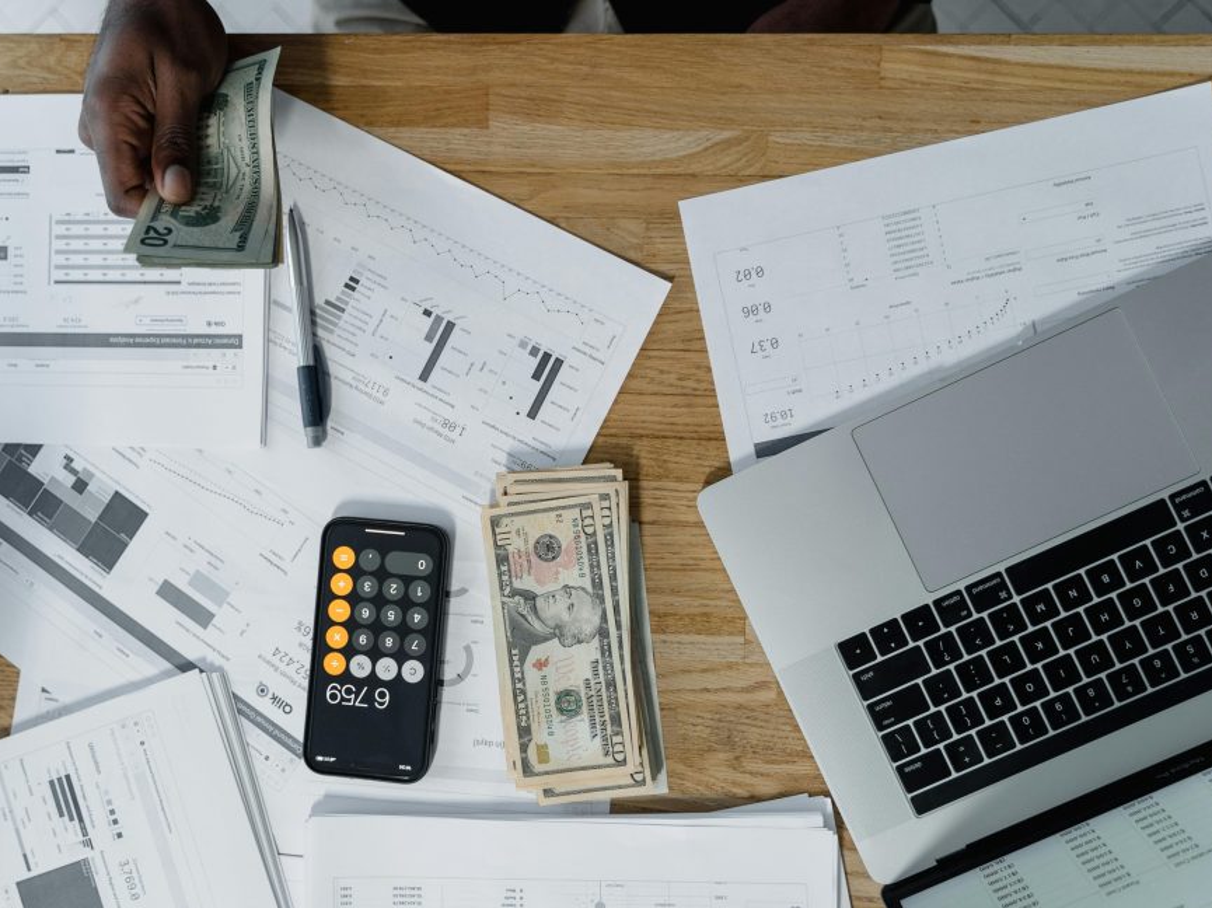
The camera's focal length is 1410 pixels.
Question: I'm curious how long the laptop key at (1092, 547) is. (Unit: centimetres) Return JSON.
Answer: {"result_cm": 9.3}

Question: If you measured the black ballpoint pen with a tape, what would you get along its longest side, in centimetres? Return JSON.
Answer: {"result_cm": 13.7}

